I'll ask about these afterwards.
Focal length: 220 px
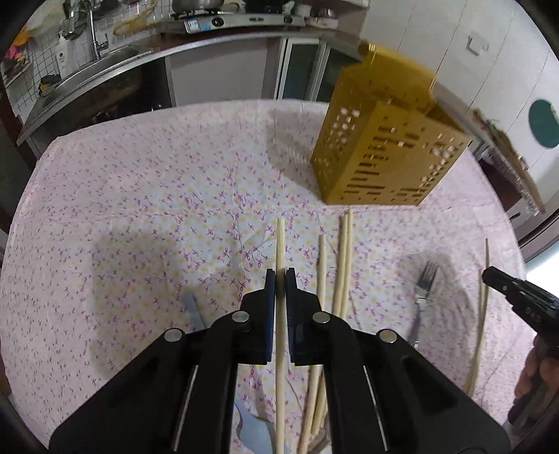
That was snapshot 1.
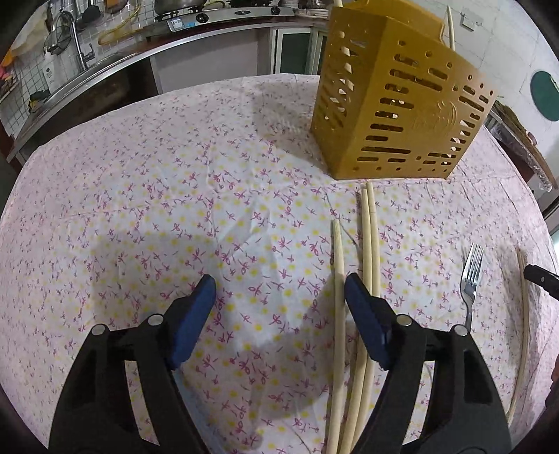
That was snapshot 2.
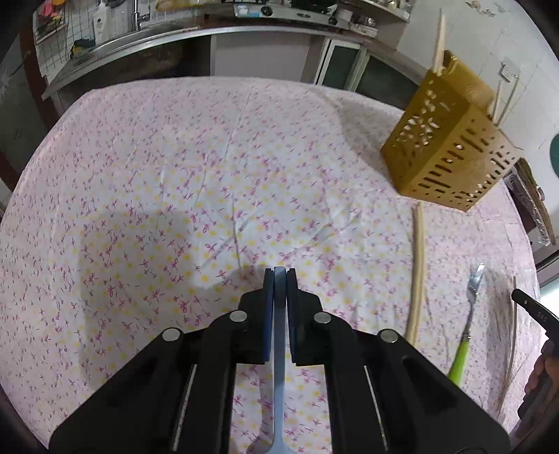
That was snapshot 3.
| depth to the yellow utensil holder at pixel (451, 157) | 154 mm |
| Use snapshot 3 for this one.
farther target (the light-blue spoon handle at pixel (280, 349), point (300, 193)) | point (300, 193) |
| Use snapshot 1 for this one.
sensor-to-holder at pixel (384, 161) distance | 189 mm |
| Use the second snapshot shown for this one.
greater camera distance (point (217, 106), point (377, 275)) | point (217, 106) |
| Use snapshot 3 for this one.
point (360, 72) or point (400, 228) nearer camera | point (400, 228) |
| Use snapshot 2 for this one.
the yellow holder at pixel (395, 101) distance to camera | 108 mm |
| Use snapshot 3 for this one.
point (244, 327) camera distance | 67 mm |
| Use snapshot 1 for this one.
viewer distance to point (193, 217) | 204 mm |
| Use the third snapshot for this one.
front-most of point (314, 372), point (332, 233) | point (314, 372) |
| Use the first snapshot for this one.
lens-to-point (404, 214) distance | 255 mm |
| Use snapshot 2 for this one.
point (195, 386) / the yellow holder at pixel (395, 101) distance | 207 mm |
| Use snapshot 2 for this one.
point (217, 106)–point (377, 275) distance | 228 mm |
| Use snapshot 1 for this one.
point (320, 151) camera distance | 242 mm |
